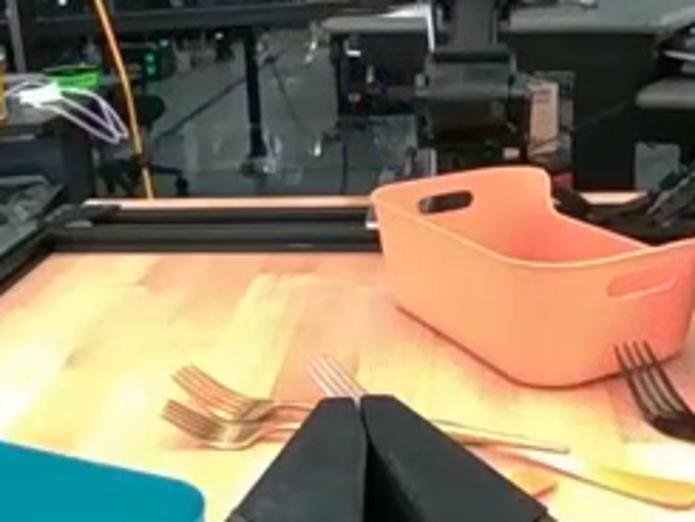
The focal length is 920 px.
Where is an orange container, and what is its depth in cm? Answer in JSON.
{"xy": [546, 290], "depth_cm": 49.0}
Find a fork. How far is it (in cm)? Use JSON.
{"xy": [665, 407], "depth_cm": 48.5}
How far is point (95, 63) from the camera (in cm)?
360.1
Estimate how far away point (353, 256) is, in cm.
75.2
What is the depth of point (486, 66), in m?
0.710
